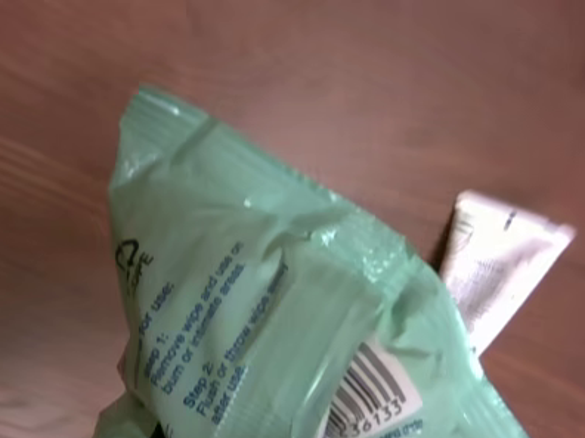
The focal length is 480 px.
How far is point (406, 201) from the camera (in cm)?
35.9
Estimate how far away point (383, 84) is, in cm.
34.4
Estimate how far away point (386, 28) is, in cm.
33.8
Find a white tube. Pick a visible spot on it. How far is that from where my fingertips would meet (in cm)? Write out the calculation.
Where the fingertips would meet: pixel (230, 436), depth ≈ 9.5 cm
White tube: pixel (507, 244), depth ≈ 34.5 cm
Forward = object depth - fingertip depth = 34.5 - 9.5 = 25.0 cm
Right of the fingertips ≈ 19.7 cm
Down from the fingertips ≈ -5.0 cm
Distance = √(forward² + right² + down²) = √(25.0² + 19.7² + (-5.0)²) = 32.2 cm
